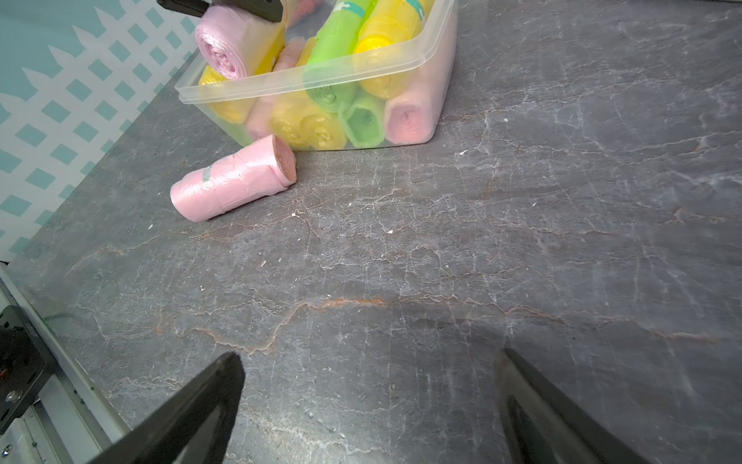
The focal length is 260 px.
> is the storage box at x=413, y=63 left of the jaws
no
> left or right of the jaws: the paler pink roll at x=256, y=124
left
> Lateral offset, tool tip to the green roll at x=361, y=115?
0.2 inches left
